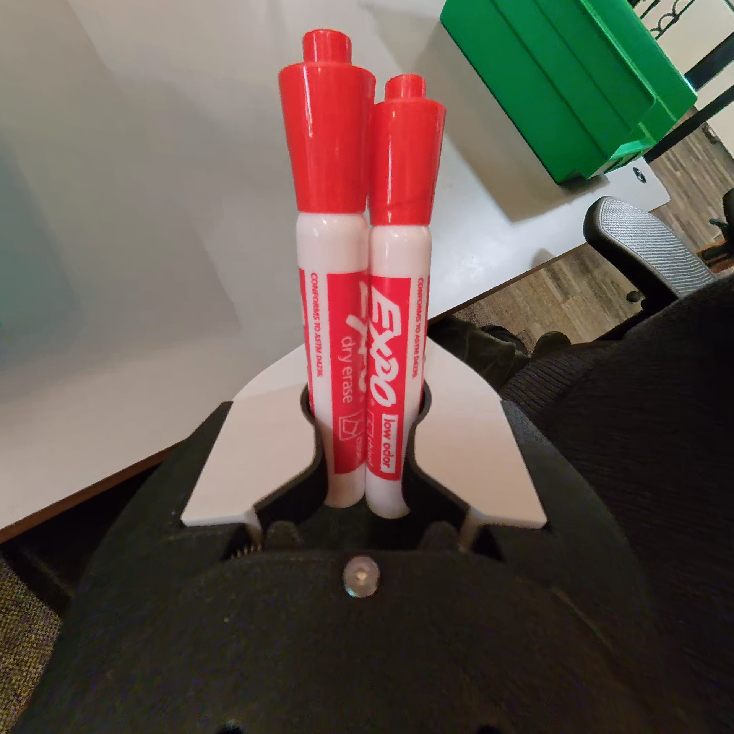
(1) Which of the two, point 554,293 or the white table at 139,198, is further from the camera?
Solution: point 554,293
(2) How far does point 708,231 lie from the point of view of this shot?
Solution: 300.8 cm
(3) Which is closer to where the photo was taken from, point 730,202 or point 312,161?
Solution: point 312,161
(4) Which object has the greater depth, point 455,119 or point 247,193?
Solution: point 455,119
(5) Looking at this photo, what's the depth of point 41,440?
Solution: 12.0 cm
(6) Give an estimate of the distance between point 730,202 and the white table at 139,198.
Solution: 252.5 cm
